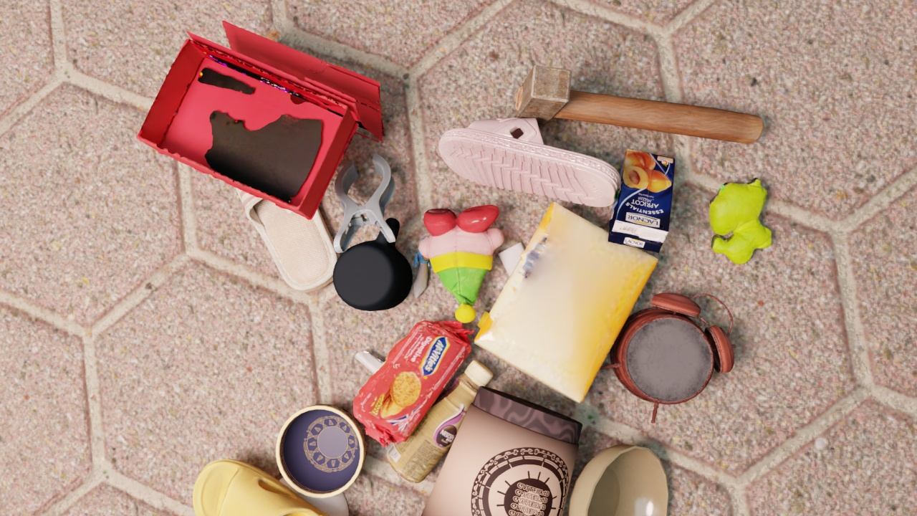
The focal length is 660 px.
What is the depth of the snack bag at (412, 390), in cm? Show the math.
Edges: (455, 321), (370, 437)
Physical size ≈ 17.6 cm
Size in pixels = √((455 − 370)² + (437 − 321)²) = 144 px
Distance from the camera = focal length × physical size / size in pixels = 660 × 17.6 / 144 = 80.7 cm
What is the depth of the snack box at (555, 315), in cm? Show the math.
Edges: (602, 228), (523, 373)
Physical size ≈ 19.7 cm
Size in pixels = √((602 − 523)² + (373 − 228)²) = 165 px
Distance from the camera = focal length × physical size / size in pixels = 660 × 19.7 / 165 = 78.8 cm
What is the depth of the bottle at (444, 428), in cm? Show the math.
Edges: (492, 373), (396, 471)
Physical size ≈ 17.3 cm
Size in pixels = √((492 − 396)² + (471 − 373)²) = 137 px
Distance from the camera = focal length × physical size / size in pixels = 660 × 17.3 / 137 = 83.3 cm
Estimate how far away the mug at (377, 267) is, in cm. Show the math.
Edges: (332, 274), (413, 274)
Physical size ≈ 10.1 cm
Size in pixels = 413 − 332 = 81 px
Distance from the camera = focal length × physical size / size in pixels = 660 × 10.1 / 81 = 82.3 cm
